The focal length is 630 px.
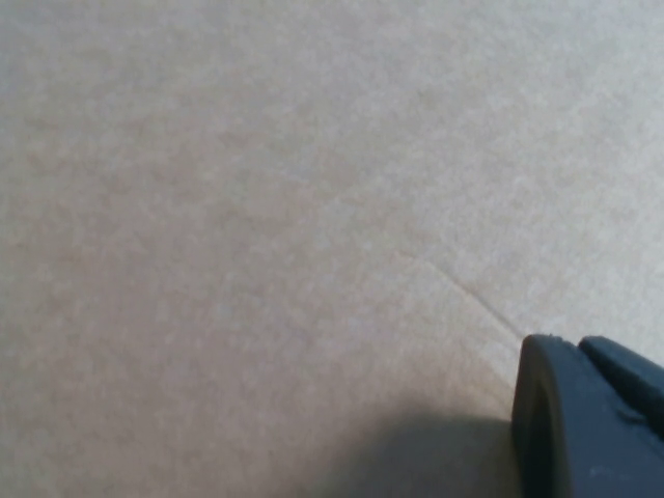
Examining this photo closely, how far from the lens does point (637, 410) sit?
9.2 cm

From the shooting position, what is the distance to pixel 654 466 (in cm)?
7.7

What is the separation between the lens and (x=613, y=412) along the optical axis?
0.091 metres

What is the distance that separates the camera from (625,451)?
0.081 m

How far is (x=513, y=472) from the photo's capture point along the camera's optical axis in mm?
124

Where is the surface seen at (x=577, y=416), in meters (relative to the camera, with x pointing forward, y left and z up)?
(0.089, -0.035, -0.022)

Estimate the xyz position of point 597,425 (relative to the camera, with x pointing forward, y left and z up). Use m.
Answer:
(0.087, -0.037, -0.023)

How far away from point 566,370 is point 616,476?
1.15 inches

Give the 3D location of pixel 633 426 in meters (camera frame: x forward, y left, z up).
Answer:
(0.087, -0.042, -0.023)

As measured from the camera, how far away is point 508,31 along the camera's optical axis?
0.642 feet

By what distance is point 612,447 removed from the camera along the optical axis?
0.082 meters

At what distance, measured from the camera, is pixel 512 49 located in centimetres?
19.1

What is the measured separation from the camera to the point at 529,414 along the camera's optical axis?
107 mm
